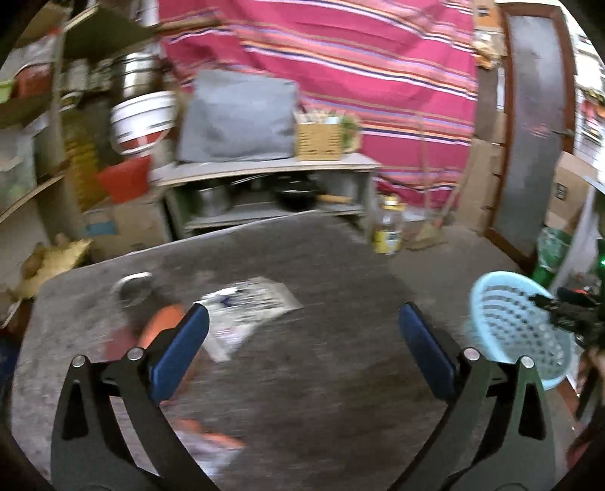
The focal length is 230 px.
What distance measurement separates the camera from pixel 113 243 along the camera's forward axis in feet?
2.035

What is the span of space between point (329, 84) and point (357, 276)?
100.0 centimetres

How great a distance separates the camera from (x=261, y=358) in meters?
0.234

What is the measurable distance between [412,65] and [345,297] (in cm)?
134.6

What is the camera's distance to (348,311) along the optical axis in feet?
0.953

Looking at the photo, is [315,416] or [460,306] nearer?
[315,416]

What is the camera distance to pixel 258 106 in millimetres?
701

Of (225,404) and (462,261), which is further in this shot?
(462,261)

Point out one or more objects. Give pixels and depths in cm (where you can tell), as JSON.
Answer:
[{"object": "orange packet", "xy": [159, 321], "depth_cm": 22.4}, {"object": "grey-covered table", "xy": [340, 378], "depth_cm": 21.1}, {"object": "blurred orange-and-white scrap", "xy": [212, 442]}, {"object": "flat silver-and-white printed wrapper", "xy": [246, 306], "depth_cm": 27.7}]

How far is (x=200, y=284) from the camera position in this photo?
336 mm

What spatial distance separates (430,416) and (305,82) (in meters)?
1.193

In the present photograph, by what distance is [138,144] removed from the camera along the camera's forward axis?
71.1cm

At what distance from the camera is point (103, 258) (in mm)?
640

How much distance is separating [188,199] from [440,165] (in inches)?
57.51

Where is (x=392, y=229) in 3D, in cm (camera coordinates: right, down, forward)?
(46.6, -5.8, 114.5)

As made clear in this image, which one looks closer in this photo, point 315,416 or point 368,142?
point 315,416

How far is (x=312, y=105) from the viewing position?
3.218 ft

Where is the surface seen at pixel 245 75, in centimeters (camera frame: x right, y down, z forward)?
(-20.4, -59.4, 66.8)
